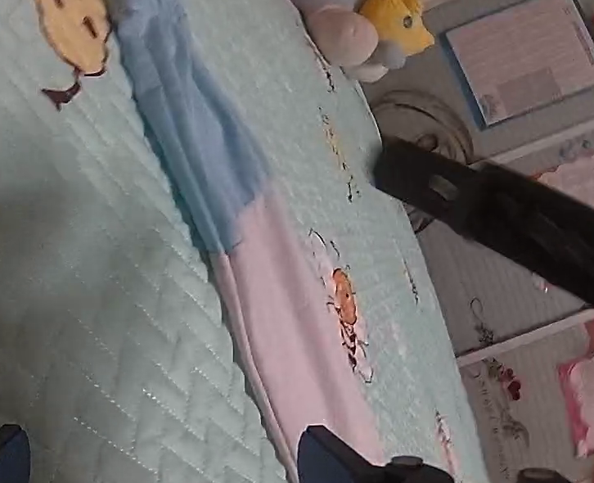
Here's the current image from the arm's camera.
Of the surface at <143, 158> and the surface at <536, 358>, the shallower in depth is the surface at <143, 158>.
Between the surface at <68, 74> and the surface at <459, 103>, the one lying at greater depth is the surface at <459, 103>.
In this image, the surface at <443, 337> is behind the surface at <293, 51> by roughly 0.54m.
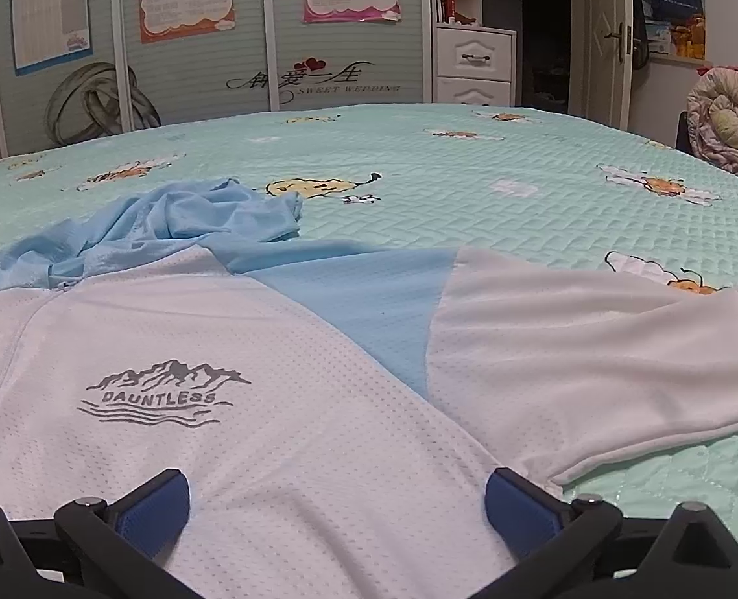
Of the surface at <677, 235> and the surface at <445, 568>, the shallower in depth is the surface at <445, 568>.
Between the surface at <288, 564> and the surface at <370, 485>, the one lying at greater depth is the surface at <370, 485>.
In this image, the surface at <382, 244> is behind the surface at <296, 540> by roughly 0.20m.
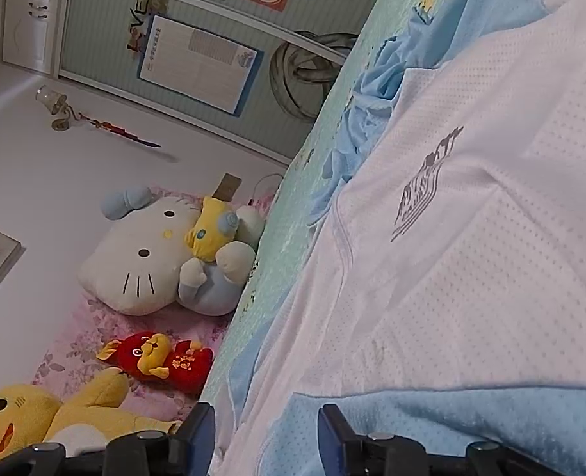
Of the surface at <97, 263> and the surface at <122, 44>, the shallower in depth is the surface at <97, 263>.
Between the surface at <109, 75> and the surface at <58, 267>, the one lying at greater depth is the surface at <109, 75>.
